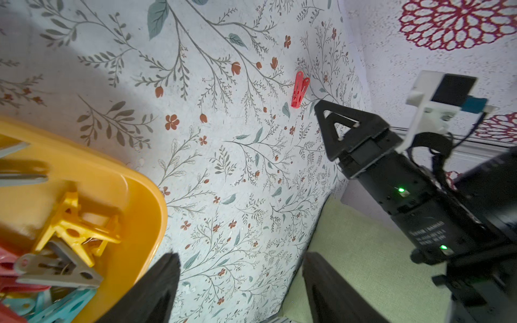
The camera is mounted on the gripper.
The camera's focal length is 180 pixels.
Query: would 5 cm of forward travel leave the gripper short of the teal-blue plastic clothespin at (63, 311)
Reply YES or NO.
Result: NO.
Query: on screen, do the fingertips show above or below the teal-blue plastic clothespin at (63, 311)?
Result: The fingertips appear above the teal-blue plastic clothespin at (63, 311) in the photo.
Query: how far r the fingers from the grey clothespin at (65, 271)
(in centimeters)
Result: Roughly 17.9 cm.
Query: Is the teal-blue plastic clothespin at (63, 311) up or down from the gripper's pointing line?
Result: The gripper should go down.
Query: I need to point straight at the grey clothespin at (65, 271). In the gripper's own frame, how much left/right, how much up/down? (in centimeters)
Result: Move 16.1 cm to the left and 6.8 cm down.
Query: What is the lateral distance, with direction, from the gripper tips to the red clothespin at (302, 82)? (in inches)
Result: 4.1 in to the right, approximately.
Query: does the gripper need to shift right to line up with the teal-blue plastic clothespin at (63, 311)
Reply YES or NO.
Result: NO.
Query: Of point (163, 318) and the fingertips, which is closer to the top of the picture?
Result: The fingertips are nearer the top of the picture than point (163, 318).
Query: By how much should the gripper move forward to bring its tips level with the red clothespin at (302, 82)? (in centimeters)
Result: I'd say 29.3 cm.
